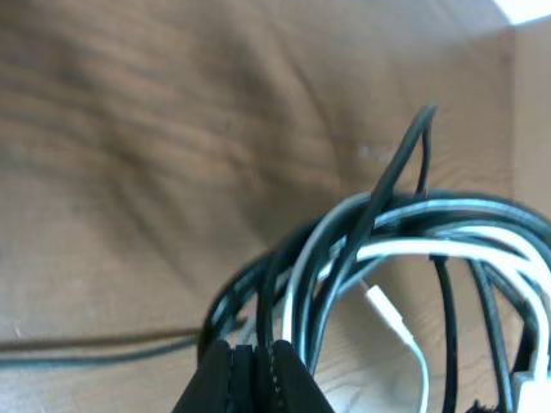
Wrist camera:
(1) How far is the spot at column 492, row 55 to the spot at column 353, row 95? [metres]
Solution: 0.457
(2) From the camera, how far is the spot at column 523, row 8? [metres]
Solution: 0.750
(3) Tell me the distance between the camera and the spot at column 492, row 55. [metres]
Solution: 0.710
